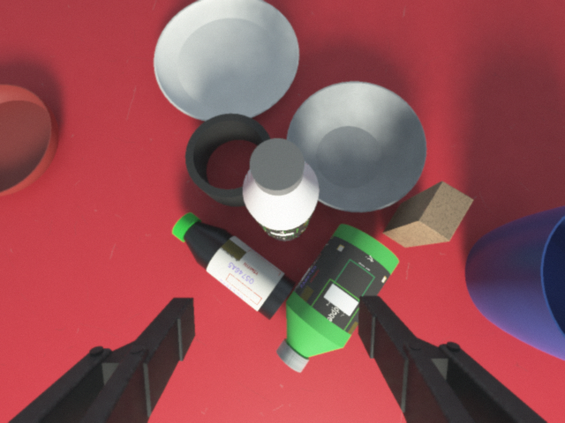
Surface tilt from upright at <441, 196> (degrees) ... 90
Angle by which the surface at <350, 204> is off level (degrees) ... 51
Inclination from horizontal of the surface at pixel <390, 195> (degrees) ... 51
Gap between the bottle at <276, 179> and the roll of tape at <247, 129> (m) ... 0.007
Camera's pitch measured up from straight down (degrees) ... 11
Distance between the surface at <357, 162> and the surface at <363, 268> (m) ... 0.137
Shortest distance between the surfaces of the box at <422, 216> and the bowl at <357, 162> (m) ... 0.007
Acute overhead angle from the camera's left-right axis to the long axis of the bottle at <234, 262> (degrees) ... 37
